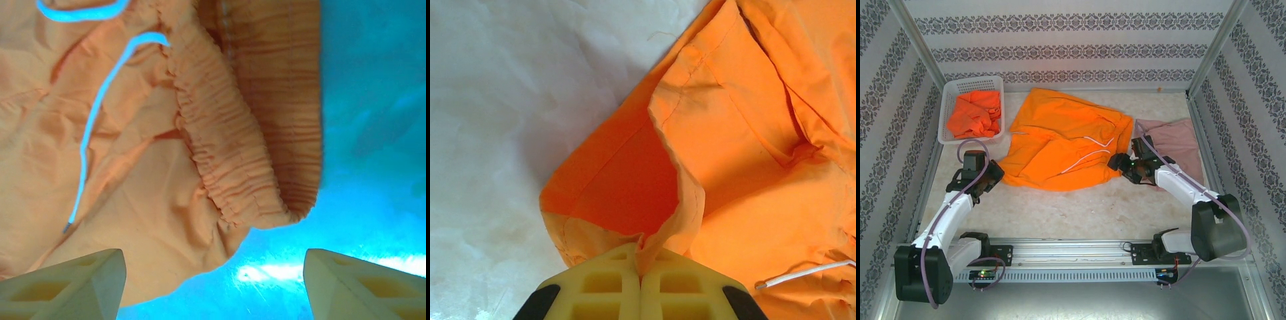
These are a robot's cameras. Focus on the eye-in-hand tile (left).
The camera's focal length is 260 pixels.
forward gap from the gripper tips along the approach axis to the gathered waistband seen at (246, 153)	4 centimeters
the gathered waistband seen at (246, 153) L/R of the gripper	right
